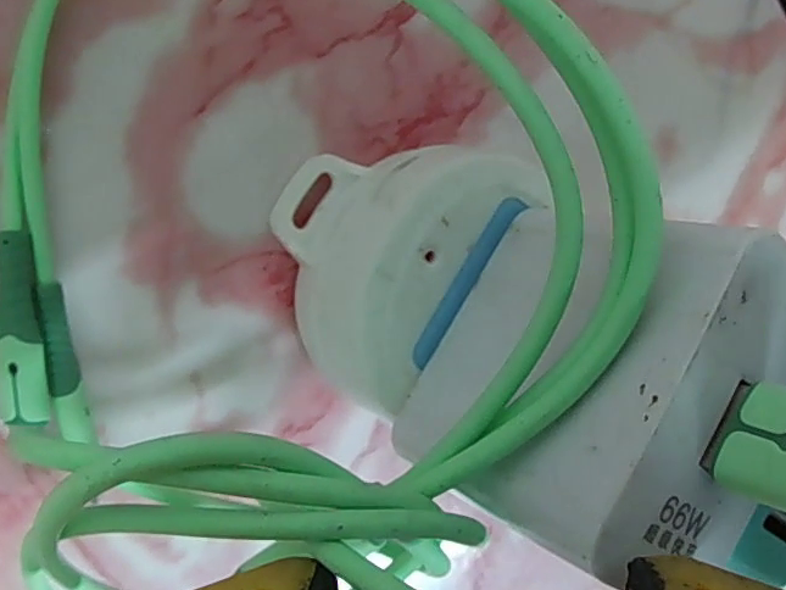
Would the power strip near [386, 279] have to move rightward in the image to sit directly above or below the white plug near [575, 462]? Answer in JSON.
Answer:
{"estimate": "yes"}
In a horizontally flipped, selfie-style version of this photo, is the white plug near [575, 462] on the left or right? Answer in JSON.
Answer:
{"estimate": "left"}
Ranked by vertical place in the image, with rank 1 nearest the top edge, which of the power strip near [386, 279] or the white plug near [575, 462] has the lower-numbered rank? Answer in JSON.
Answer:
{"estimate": "the power strip"}
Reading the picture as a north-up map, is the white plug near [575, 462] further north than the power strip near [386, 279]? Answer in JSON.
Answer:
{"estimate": "no"}
